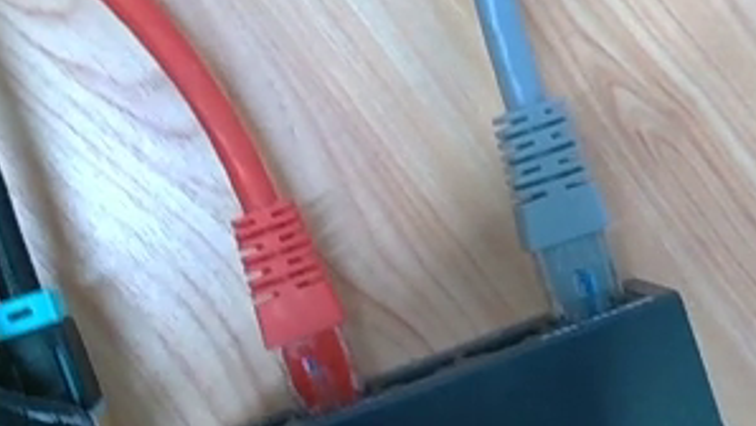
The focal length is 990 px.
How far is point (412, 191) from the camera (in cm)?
16.9
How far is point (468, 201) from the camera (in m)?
0.169
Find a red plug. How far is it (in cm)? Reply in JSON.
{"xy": [293, 297], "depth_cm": 15.6}
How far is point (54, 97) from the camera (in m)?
0.168
